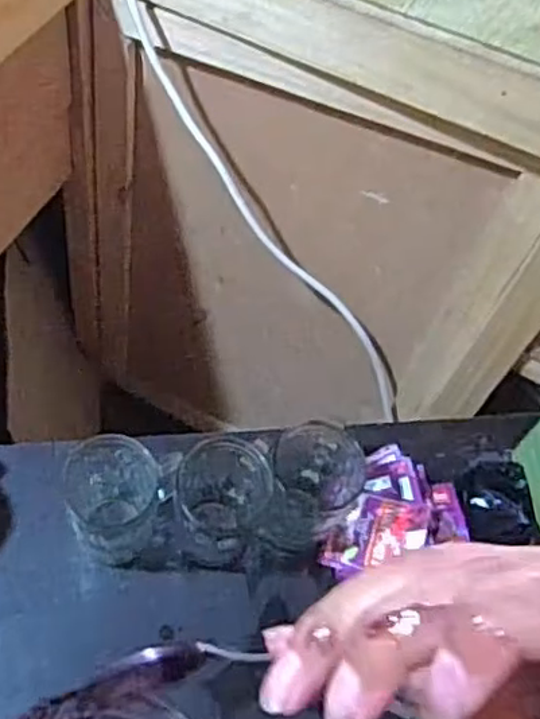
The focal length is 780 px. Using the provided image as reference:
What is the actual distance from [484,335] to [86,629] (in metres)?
0.552

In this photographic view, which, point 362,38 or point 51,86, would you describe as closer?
point 362,38

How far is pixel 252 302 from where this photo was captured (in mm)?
1103

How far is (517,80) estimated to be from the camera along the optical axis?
26.63 inches

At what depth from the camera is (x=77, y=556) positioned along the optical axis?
69.6 centimetres

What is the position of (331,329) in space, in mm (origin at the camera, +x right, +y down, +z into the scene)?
(81, -43, 1068)

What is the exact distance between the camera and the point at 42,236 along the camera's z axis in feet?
3.694

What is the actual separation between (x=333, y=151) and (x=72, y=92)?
31.2cm

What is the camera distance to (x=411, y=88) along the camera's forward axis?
2.400 ft

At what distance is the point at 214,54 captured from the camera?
0.790 meters

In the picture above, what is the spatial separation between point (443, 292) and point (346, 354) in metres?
0.196

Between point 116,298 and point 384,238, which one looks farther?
point 116,298

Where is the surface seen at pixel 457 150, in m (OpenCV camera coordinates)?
(0.186, -0.211, 0.790)

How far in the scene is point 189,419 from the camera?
54.49 inches

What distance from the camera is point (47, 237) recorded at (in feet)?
3.744

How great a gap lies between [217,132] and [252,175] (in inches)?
2.72

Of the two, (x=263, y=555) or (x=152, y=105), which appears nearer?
(x=263, y=555)

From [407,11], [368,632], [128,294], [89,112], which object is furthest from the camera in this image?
[128,294]

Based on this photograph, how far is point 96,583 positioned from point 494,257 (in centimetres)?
53.2

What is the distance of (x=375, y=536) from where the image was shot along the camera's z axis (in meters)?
0.713

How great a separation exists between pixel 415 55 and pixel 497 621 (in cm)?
63.1

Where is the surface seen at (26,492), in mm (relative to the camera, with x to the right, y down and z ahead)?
(-222, 120, 709)

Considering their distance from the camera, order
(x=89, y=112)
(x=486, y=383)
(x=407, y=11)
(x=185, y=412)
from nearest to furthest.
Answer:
(x=407, y=11)
(x=89, y=112)
(x=486, y=383)
(x=185, y=412)
